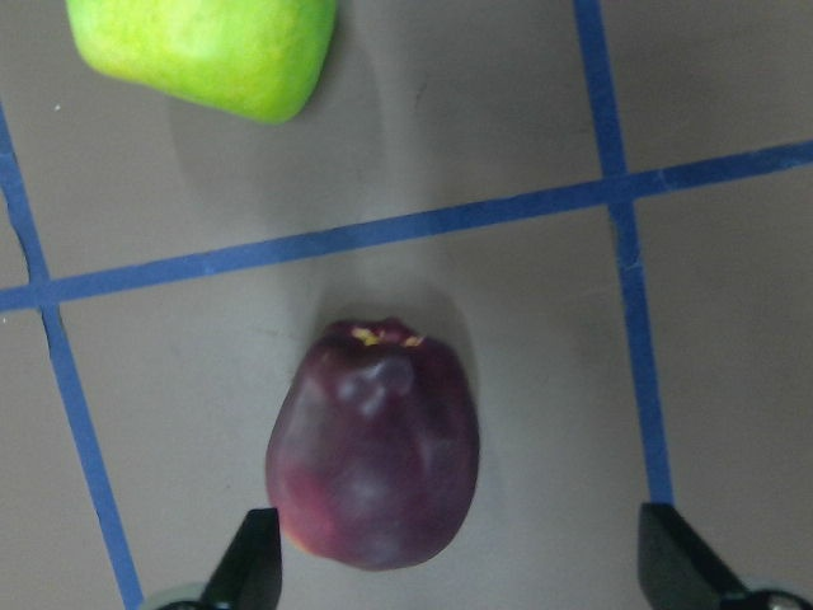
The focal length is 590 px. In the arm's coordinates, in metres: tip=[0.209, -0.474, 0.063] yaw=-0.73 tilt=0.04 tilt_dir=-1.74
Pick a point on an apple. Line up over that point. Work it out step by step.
Apple: pixel (247, 57)
Where the gripper would land: (441, 443)
Offset right in the image ≈ -0.058 m
Offset up in the image ≈ 0.129 m
Image right, in the arm's axes = (cos(yaw), sin(yaw)) = (cos(-0.73), sin(-0.73)) = (0.745, -0.667)
Image up, in the arm's axes = (-sin(yaw), cos(yaw)) = (0.667, 0.745)
Move = offset right · image right + offset up · image up = -0.058 · (0.745, -0.667) + 0.129 · (0.667, 0.745) = (0.043, 0.135) m
Goal = tip + move = (0.209, -0.474) + (0.043, 0.135) = (0.252, -0.339) m
Distance to move = √(0.043² + 0.135²) = 0.142 m
Lined up before the move (within 0.02 m)? 0.142 ≥ 0.02, so no
